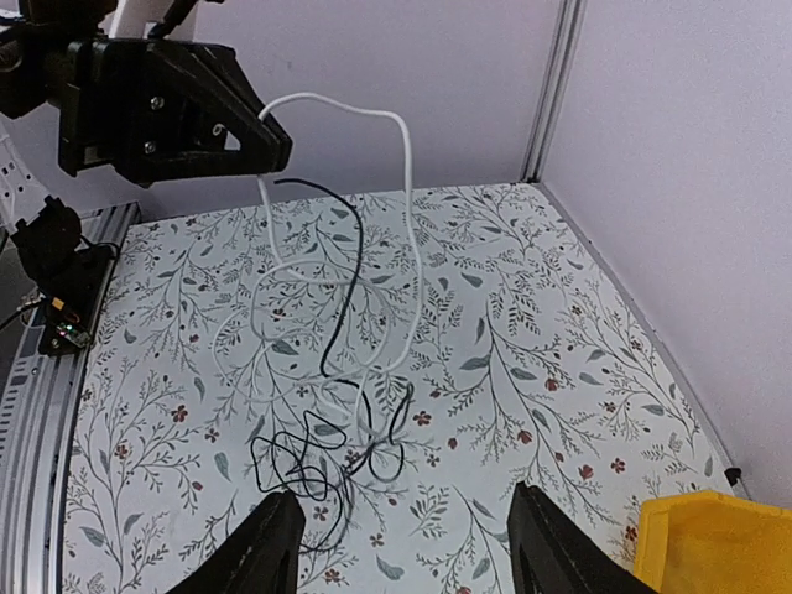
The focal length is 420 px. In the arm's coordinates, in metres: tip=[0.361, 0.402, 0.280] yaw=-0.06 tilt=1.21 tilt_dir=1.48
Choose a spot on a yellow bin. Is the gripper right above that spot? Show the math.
Yellow bin: pixel (708, 541)
Spot straight below the gripper: (379, 587)
Gap right in the image ≈ 0.334 m
Gap up in the image ≈ -0.005 m (measured in the arm's xy plane; from this camera angle, the point appears above the landing spot)
Image right, in the arm's axes = (cos(yaw), sin(yaw)) = (cos(-0.06), sin(-0.06)) = (0.998, -0.060)
Image up, in the arm's axes = (-sin(yaw), cos(yaw)) = (0.060, 0.998)
Move = gap right × image right + gap up × image up = 0.334 × (0.998, -0.060) + (-0.005) × (0.060, 0.998) = (0.333, -0.025) m
New position = tip + move = (0.361, 0.402) + (0.333, -0.025) = (0.694, 0.377) m
Distance to move = √(0.333² + (-0.025)²) = 0.334 m
Lined up (within 0.02 m)? 0.334 ≥ 0.02, so no
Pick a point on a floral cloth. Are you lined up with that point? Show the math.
Floral cloth: pixel (537, 376)
Spot straight below the gripper: (379, 587)
Gap right in the image ≈ 0.171 m
Gap up in the image ≈ 0.214 m
Image right, in the arm's axes = (cos(yaw), sin(yaw)) = (cos(-0.06), sin(-0.06)) = (0.998, -0.060)
Image up, in the arm's axes = (-sin(yaw), cos(yaw)) = (0.060, 0.998)
Move = gap right × image right + gap up × image up = 0.171 × (0.998, -0.060) + 0.214 × (0.060, 0.998) = (0.183, 0.203) m
New position = tip + move = (0.361, 0.402) + (0.183, 0.203) = (0.544, 0.605) m
Distance to move = √(0.183² + 0.203²) = 0.273 m
Lined up (within 0.02 m)? 0.273 ≥ 0.02, so no
